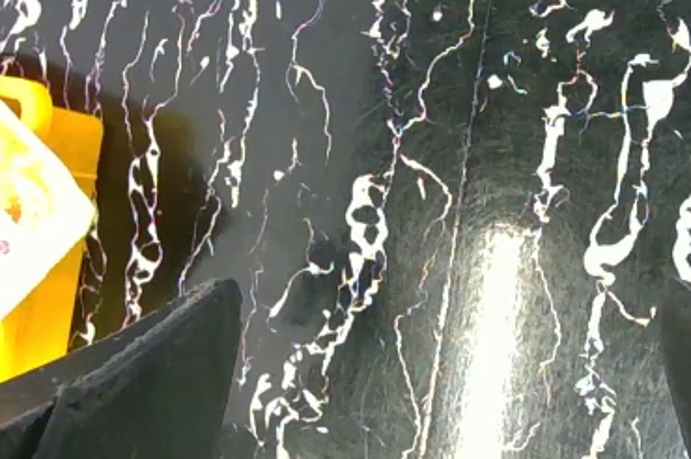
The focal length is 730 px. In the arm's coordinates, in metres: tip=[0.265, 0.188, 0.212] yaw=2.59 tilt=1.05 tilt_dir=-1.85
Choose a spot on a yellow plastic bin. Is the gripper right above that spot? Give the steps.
Yellow plastic bin: at (30, 336)
Where the gripper would land: (641, 292)
Error right in the picture ≈ -0.359 m
Error up in the picture ≈ -0.024 m
Picture right, in the arm's axes = (cos(yaw), sin(yaw)) = (cos(2.59), sin(2.59)) = (-0.852, 0.524)
Picture up, in the arm's axes = (-sin(yaw), cos(yaw)) = (-0.524, -0.852)
Move = error right × picture right + error up × picture up = -0.359 × (-0.852, 0.524) + (-0.024) × (-0.524, -0.852) = (0.318, -0.168) m
Target = tip + move = (0.265, 0.188) + (0.318, -0.168) = (0.583, 0.020) m
Length of the move = √(0.318² + (-0.168)²) = 0.360 m
Lined up (within 0.02 m)? 0.360 ≥ 0.02, so no
